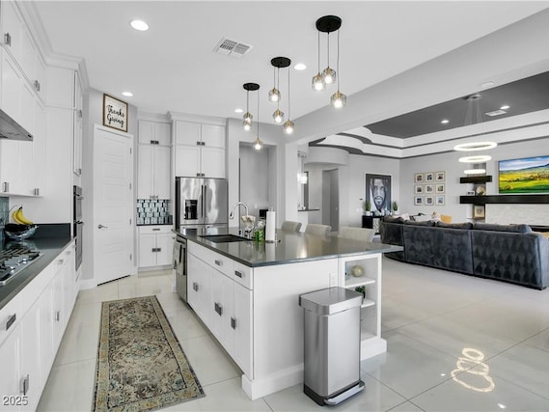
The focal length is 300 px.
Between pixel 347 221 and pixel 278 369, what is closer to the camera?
pixel 278 369

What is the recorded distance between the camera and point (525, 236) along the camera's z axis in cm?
430

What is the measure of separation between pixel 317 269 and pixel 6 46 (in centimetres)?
278

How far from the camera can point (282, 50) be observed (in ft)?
10.9

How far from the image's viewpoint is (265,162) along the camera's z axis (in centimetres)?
696

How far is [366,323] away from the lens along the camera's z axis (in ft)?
8.50

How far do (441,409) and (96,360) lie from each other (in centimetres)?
251

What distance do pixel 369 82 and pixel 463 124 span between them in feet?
16.0

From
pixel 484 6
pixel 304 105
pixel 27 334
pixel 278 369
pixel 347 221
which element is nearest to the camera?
pixel 27 334

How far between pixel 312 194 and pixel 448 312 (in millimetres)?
7930

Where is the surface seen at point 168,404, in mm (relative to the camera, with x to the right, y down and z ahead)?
(-659, 1239, 1906)

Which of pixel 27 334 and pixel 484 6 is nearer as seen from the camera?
pixel 27 334

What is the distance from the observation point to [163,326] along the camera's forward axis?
3.10 metres

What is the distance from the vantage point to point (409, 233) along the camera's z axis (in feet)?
19.8

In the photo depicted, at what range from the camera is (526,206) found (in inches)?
303

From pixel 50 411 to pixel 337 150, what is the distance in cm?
873

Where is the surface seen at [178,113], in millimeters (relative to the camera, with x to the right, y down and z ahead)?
(-1782, -1715, 5663)

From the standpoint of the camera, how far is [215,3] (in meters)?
2.58

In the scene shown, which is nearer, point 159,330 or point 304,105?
point 159,330

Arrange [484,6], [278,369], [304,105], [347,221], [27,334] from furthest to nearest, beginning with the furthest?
[347,221], [304,105], [484,6], [278,369], [27,334]

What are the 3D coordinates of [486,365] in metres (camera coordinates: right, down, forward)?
(1.65, 1.24, 2.32)

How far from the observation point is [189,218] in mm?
5724

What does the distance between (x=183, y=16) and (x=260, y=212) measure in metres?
4.63
